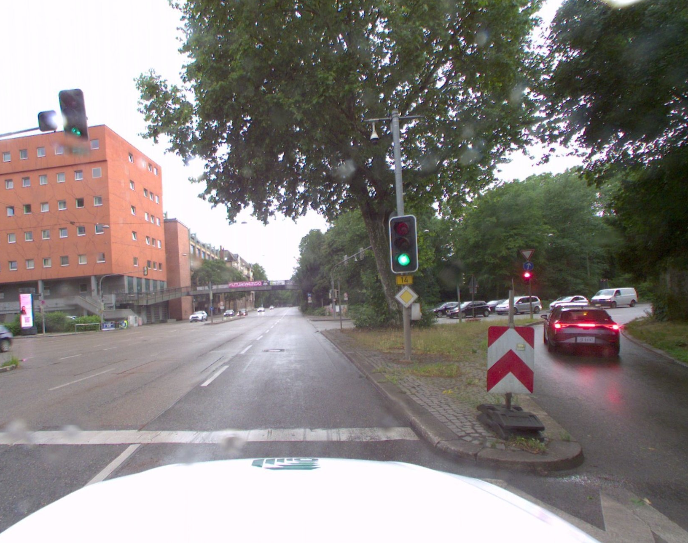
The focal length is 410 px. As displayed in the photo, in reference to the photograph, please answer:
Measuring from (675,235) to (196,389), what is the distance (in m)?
23.0

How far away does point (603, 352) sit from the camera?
13.3 meters

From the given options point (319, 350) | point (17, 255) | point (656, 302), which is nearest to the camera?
point (319, 350)

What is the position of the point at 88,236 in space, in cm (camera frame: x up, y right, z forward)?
(495, -3549, 5222)

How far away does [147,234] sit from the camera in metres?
63.4

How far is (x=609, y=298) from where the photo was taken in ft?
148

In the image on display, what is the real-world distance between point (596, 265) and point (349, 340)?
222 feet

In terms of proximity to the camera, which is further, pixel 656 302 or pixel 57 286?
pixel 57 286

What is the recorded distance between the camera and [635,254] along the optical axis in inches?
931

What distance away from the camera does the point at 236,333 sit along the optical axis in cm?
2479

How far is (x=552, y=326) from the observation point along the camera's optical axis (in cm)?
1344

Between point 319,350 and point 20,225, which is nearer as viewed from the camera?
point 319,350

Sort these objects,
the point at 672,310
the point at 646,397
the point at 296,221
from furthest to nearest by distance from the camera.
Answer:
1. the point at 296,221
2. the point at 672,310
3. the point at 646,397

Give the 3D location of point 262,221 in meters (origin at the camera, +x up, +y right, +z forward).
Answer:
(3.12, -5.30, 25.61)

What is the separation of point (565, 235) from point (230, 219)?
60587 millimetres

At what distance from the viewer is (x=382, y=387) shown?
7334 mm

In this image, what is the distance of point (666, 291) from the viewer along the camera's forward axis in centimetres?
2188

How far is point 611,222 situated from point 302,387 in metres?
26.0

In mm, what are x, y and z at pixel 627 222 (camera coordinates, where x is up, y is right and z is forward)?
(2195, 13341, 22462)

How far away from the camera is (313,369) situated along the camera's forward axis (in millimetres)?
9704

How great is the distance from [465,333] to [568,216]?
182ft

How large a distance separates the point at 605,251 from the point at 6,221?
6858cm

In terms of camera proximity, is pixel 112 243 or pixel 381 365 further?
pixel 112 243
